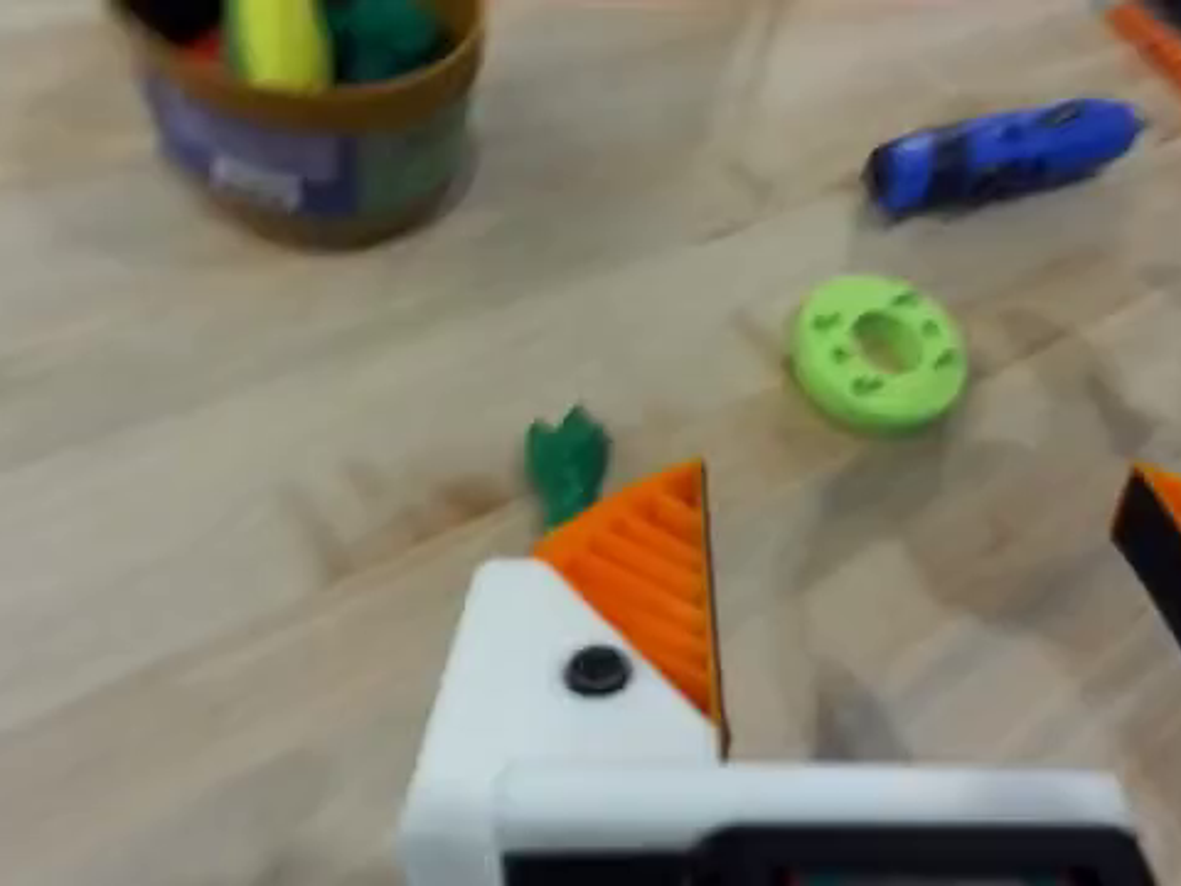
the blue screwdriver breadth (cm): 5
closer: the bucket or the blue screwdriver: bucket
